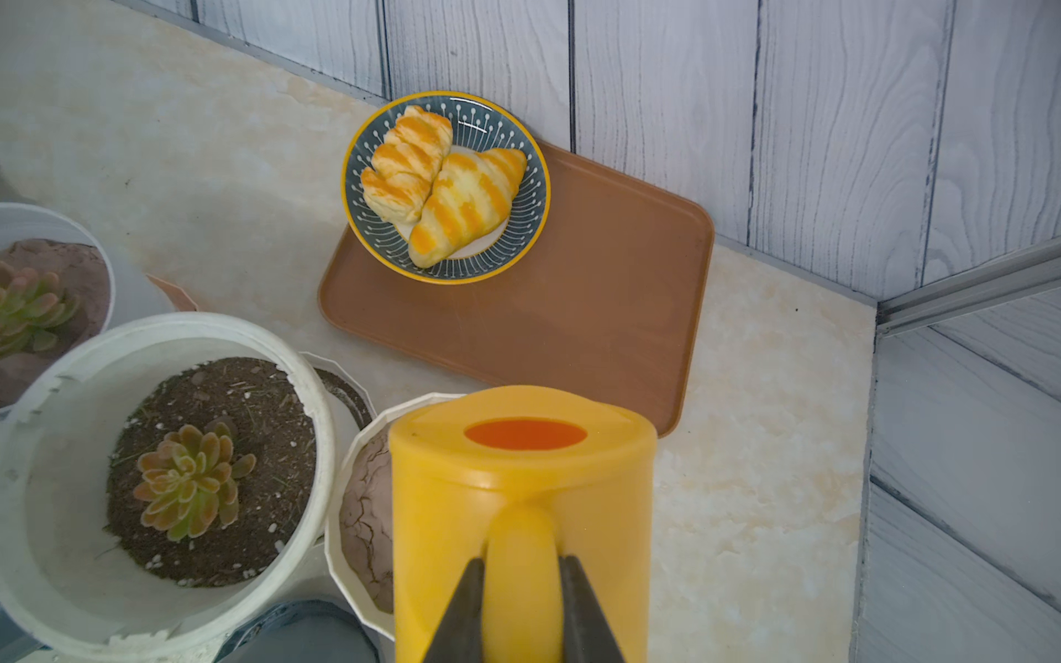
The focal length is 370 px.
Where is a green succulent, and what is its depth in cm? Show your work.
Location: (189, 491)
Opposite edges: (176, 431), (210, 524)
Apparent size = sqrt((210 - 176)^2 + (524 - 431)^2) = 99 px
Actual size: about 6.0 cm
Depth = focal length * actual size / apparent size = 370 * 6.0 / 99 = 22.4 cm
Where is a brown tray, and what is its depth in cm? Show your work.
Location: (583, 321)
Opposite edges: (488, 382), (571, 154)
Apparent size = sqrt((571 - 488)^2 + (382 - 154)^2) = 243 px
Actual size: about 25.7 cm
Depth = focal length * actual size / apparent size = 370 * 25.7 / 243 = 39.1 cm
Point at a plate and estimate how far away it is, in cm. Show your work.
Location: (488, 127)
Opposite edges: (343, 187), (549, 187)
Apparent size = 549 - 343 = 206 px
Actual size: about 20.3 cm
Depth = focal length * actual size / apparent size = 370 * 20.3 / 206 = 36.5 cm
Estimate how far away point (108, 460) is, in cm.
22.8
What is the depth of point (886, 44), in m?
0.267
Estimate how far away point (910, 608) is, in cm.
38.3
